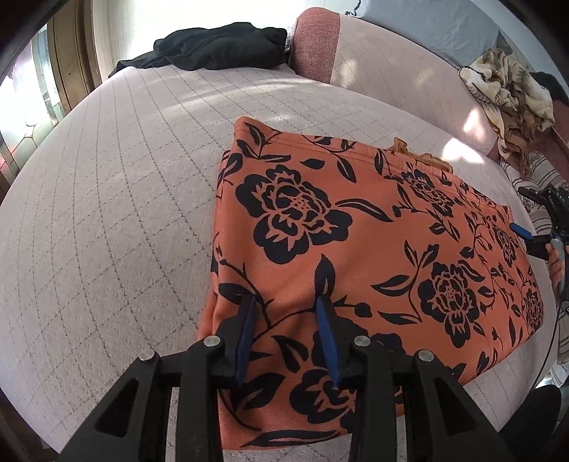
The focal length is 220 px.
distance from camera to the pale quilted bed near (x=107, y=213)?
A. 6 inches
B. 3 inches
A.
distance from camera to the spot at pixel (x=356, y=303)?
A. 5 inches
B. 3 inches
A.
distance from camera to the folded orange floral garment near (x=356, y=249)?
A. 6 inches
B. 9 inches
A.
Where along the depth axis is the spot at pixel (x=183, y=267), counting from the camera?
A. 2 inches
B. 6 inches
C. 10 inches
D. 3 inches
B.
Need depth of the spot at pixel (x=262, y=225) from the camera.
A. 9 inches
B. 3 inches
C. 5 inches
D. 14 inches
C.
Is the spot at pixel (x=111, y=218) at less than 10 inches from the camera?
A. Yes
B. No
A.
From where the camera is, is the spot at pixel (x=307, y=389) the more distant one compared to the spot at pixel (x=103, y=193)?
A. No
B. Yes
A.
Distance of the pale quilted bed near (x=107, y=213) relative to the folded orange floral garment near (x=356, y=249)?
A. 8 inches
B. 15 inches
A.
